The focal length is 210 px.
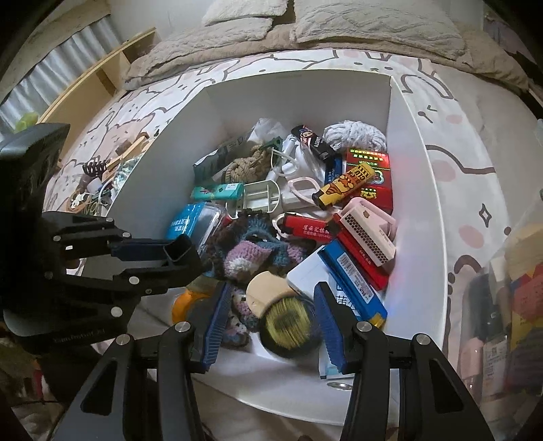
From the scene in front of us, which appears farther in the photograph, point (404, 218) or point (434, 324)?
point (404, 218)

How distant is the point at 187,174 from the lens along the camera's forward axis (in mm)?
258

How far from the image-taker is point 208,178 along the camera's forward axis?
0.25m

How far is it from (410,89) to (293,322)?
51.2 cm

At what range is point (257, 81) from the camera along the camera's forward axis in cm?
22.6

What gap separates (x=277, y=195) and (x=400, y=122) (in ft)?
0.52

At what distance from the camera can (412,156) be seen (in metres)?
0.13

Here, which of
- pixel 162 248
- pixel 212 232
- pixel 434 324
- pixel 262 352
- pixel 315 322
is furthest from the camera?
pixel 212 232

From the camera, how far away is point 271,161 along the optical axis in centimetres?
25.0

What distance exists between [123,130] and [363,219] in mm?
820

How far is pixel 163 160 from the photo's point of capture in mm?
212

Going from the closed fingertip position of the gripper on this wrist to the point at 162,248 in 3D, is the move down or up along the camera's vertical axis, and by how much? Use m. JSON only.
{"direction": "up", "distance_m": 0.025}

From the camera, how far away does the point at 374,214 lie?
17.4 cm

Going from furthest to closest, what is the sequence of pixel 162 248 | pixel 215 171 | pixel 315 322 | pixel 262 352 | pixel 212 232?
pixel 215 171 → pixel 212 232 → pixel 262 352 → pixel 162 248 → pixel 315 322

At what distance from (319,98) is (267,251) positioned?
8.24 inches

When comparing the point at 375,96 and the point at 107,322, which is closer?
the point at 107,322

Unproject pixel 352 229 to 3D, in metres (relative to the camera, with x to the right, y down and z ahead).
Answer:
(0.066, -0.003, 0.167)

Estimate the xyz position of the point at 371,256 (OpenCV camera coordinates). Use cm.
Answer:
(8.4, 1.9, 16.6)

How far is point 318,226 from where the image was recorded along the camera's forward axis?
0.616ft

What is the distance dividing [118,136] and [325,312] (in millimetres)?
834

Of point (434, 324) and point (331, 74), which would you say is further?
point (331, 74)

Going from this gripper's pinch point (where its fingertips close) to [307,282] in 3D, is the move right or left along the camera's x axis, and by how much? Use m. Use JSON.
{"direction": "right", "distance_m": 0.026}

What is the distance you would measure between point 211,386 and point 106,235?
0.13 m

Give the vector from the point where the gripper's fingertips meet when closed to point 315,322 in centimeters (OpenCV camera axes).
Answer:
(2.7, 2.4, 0.3)

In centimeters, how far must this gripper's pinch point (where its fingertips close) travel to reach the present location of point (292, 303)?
2.3

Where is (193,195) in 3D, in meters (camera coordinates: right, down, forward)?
(-0.105, -0.050, 0.257)

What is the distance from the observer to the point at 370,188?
8.09 inches
